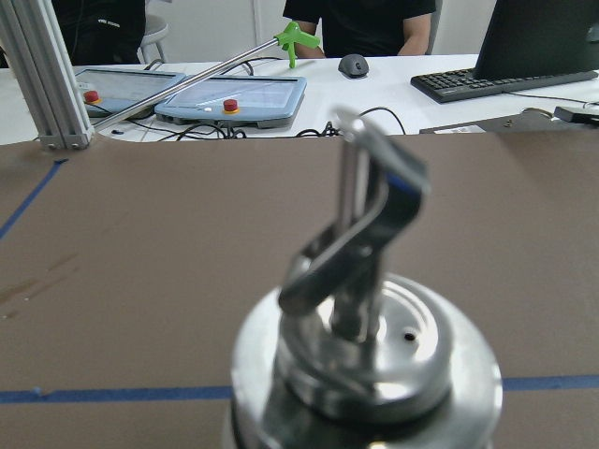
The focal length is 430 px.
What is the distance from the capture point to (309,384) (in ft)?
0.549

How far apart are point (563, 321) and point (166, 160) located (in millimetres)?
490

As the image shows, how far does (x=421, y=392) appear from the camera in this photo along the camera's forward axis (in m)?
0.164

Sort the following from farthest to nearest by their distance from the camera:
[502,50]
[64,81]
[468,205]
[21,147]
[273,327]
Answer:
1. [502,50]
2. [21,147]
3. [64,81]
4. [468,205]
5. [273,327]

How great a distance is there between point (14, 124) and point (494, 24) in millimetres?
966

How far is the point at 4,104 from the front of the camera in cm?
104.1

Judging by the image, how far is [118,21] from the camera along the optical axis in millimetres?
1503

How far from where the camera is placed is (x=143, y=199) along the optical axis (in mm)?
512

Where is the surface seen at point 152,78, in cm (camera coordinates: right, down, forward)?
(-36.4, -35.6, 106.1)

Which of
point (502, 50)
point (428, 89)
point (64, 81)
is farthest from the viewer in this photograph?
point (428, 89)

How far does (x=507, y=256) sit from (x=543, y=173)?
7.17 inches

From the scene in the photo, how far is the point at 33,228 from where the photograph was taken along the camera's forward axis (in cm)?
47.3

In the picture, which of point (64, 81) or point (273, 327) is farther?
point (64, 81)

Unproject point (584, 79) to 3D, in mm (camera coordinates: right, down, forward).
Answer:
(690, -351, 1048)

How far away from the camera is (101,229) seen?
0.468 metres

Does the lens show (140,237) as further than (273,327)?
Yes

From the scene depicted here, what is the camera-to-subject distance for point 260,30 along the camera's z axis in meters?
2.359

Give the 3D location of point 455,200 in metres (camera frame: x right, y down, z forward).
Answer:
(0.177, -0.026, 0.497)

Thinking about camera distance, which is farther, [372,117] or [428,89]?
[428,89]

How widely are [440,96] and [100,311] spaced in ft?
2.774

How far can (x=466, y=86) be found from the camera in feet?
3.272

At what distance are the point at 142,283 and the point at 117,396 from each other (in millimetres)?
114

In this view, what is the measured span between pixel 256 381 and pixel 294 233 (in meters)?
0.281
